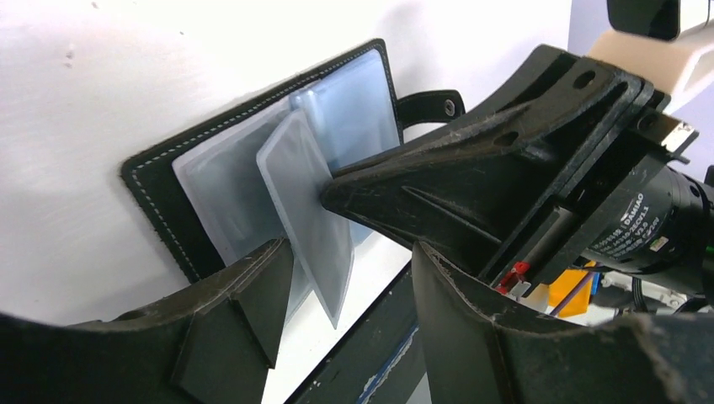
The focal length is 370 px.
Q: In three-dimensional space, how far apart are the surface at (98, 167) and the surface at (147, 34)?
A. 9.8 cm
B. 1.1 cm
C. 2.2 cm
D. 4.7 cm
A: D. 4.7 cm
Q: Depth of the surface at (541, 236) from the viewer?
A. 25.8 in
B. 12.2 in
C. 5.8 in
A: C. 5.8 in
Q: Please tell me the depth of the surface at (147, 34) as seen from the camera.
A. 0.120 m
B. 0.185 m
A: A. 0.120 m
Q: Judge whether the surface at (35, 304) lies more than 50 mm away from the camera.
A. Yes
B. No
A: A. Yes
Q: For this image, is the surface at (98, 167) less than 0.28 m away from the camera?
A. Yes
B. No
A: A. Yes
